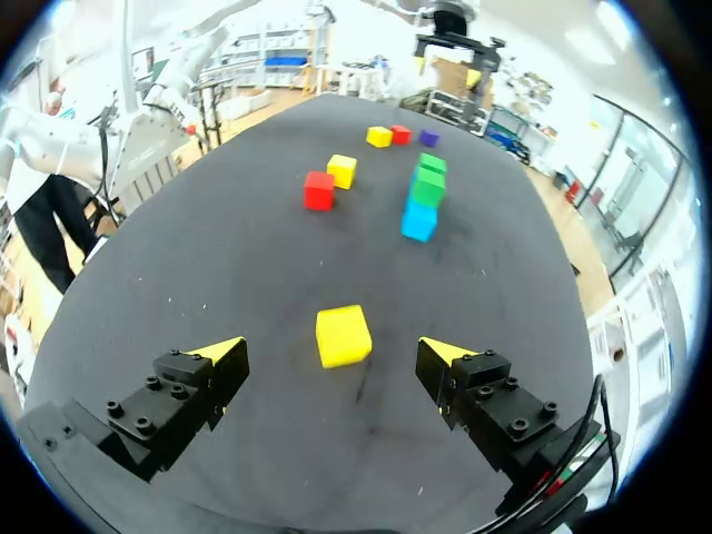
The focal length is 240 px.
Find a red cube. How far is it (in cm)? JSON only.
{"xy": [319, 183], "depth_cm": 24.0}
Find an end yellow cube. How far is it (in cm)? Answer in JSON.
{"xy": [379, 136], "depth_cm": 37.1}
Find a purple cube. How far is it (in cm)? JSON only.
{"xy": [428, 138], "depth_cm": 42.1}
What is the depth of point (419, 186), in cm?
22.1
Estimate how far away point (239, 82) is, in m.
3.669
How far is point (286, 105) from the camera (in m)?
2.943
